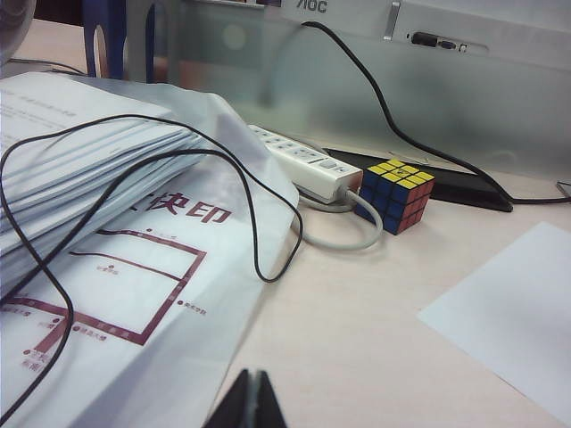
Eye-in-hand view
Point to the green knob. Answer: I can't answer that: there isn't a green knob in the photo.
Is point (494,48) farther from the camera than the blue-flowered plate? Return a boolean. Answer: I can't see the blue-flowered plate here.
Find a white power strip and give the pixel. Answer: (298,162)
